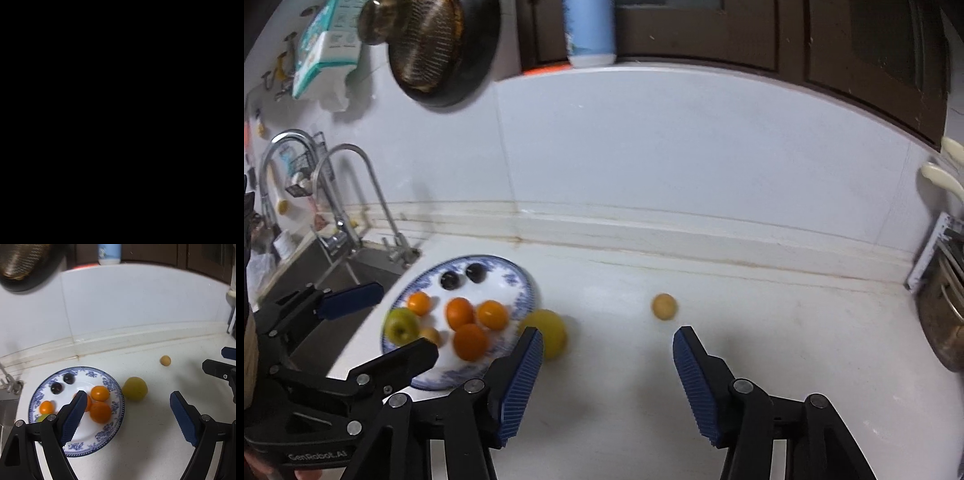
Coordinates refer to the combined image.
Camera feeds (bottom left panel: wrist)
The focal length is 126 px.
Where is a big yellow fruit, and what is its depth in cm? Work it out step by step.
Position in the image: (135, 391)
Endpoints: (128, 399), (141, 378)
Size in pixels = √((141 − 128)² + (399 − 378)²) = 25 px
True size ≈ 4.7 cm
Distance from the camera = focal length × true size / size in pixels = 126 × 4.7 / 25 = 23.7 cm
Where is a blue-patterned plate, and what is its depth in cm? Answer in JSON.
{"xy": [109, 433], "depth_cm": 18.3}
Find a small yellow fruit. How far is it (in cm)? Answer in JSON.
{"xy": [165, 360], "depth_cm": 31.6}
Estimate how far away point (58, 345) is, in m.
0.326
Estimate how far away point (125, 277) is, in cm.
27.0
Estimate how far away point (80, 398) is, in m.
0.096
